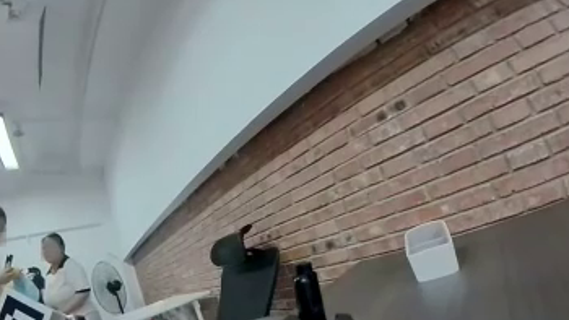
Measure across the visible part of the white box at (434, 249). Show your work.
True span ≈ 9.2 cm
Endpoints: (407, 259), (452, 244)
Span in pixels = √((452 − 407)² + (259 − 244)²) = 47 px
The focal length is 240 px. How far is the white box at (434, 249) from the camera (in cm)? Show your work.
Distance from the camera = focal length × true span / span in pixels = 240 × 9.2 / 47 = 47.0 cm
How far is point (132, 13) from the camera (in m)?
1.555
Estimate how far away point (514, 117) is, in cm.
55.5
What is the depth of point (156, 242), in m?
2.358
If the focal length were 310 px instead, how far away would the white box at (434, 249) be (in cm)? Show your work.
Distance from the camera = focal length × true span / span in pixels = 310 × 9.2 / 47 = 60.7 cm
